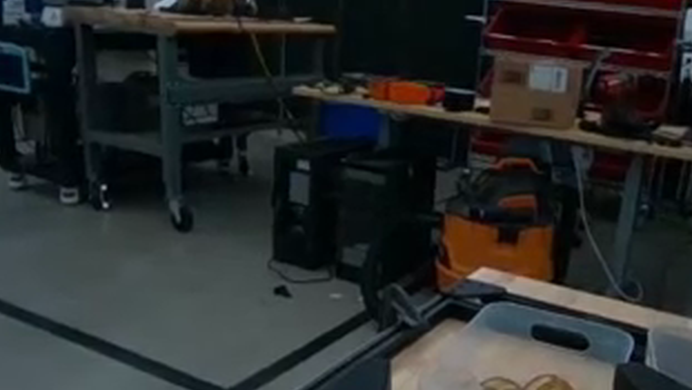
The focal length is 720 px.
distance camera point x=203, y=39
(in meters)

3.894

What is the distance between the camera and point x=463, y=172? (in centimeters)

334.1

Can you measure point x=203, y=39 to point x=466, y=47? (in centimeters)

169.9

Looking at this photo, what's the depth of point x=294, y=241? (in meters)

3.326

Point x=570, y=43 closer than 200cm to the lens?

No

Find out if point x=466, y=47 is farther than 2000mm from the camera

Yes

